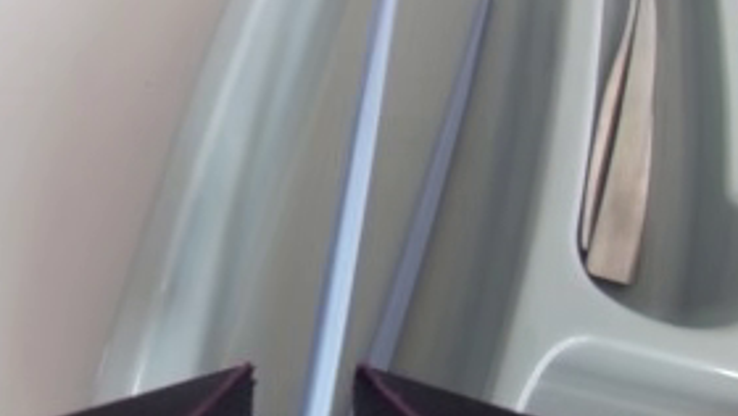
Prompt: Estimate the true distance between the spoon near [639, 22] and the point at [444, 138]. In inches, please.
Response: ~3.4 in

Prompt: Which of these two is further from the camera: the spoon near [639, 22], the point at [404, 414]?
Response: the spoon near [639, 22]

Prompt: Camera distance of the point at [417, 177], in inches?
Response: ~7.1 in

Prompt: The point at [125, 317] is how far from the point at [341, 375], in inches?
Response: ~2.5 in

Prompt: From where this photo was taken, how far away is the point at [341, 375], in inches?
Response: ~6.3 in

